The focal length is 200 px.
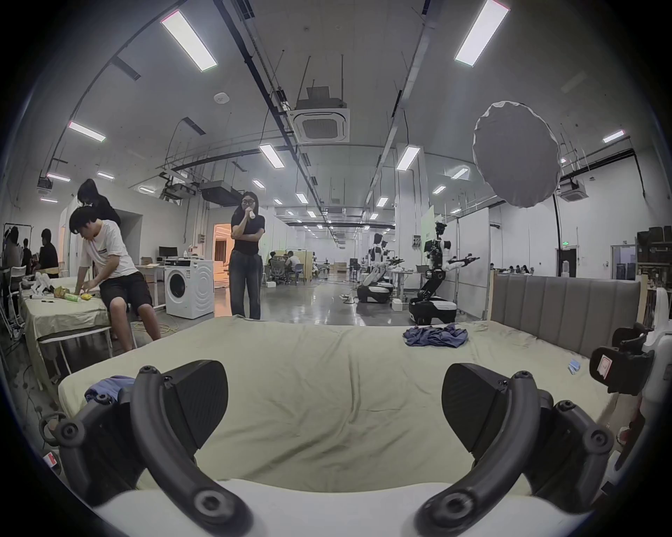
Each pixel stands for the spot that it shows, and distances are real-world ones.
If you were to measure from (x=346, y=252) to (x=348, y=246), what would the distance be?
26.4 centimetres

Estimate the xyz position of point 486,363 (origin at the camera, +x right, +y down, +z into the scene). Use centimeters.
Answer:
(61.0, 38.2, 59.5)

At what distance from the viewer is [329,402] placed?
460 millimetres

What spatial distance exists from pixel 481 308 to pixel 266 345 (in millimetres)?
3140

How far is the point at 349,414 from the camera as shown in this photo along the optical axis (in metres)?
0.41

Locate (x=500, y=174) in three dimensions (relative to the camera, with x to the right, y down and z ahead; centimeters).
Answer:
(133.4, -77.3, 112.2)

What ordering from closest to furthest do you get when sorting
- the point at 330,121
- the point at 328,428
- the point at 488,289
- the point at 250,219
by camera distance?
the point at 328,428, the point at 250,219, the point at 488,289, the point at 330,121

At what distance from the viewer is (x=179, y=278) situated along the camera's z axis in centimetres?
226.1

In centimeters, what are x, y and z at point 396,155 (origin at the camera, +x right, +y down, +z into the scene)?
(222.8, -421.6, 632.8)

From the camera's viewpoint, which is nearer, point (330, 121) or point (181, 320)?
point (181, 320)

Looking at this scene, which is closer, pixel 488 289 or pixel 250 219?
pixel 250 219

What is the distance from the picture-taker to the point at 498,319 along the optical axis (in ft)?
3.53

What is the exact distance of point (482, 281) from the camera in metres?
2.57

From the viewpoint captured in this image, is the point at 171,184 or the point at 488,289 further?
the point at 171,184

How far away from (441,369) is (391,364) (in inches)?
7.80

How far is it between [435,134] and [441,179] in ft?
9.37

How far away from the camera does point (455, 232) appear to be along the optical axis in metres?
3.48

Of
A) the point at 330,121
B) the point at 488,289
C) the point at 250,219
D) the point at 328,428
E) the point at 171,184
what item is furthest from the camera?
the point at 171,184

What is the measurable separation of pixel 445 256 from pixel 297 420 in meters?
2.79

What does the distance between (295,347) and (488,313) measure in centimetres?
140.8

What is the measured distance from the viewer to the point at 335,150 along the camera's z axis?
672.4cm

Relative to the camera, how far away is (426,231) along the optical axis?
14.152 ft

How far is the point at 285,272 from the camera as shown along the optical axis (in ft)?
23.96
